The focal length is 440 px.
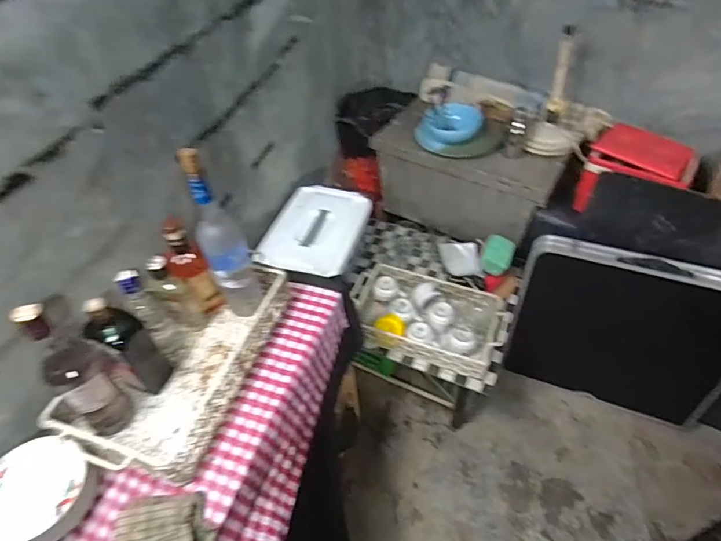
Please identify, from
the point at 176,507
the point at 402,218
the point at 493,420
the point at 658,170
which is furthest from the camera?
the point at 402,218

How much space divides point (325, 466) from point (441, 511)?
0.424m

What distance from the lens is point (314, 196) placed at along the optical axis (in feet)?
4.447

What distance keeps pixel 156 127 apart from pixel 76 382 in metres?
0.477

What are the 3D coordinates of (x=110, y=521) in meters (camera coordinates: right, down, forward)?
(-0.371, 0.373, 0.659)

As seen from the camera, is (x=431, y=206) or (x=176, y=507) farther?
(x=431, y=206)

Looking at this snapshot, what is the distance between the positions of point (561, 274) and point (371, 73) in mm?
984

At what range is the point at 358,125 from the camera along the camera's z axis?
153.5 cm

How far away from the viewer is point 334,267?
3.812 feet

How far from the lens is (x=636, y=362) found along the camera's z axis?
141.1cm

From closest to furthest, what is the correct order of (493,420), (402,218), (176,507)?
(176,507) → (493,420) → (402,218)

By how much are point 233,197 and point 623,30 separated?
1.088 meters

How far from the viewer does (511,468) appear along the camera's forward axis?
1.375m

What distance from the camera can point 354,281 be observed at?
4.285ft

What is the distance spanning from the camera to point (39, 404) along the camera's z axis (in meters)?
0.717

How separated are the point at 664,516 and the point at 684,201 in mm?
885

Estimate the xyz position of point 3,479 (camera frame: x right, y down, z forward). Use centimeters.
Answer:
(-52.2, 30.6, 65.0)

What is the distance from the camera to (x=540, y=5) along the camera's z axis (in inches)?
47.14

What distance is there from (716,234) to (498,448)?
84.2 centimetres

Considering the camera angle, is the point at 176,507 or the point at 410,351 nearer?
the point at 176,507

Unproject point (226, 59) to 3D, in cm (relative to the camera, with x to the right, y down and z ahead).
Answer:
(-30.0, -47.1, 99.1)

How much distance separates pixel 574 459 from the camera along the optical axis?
135.2 centimetres

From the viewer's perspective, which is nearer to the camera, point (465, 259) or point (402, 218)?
point (465, 259)
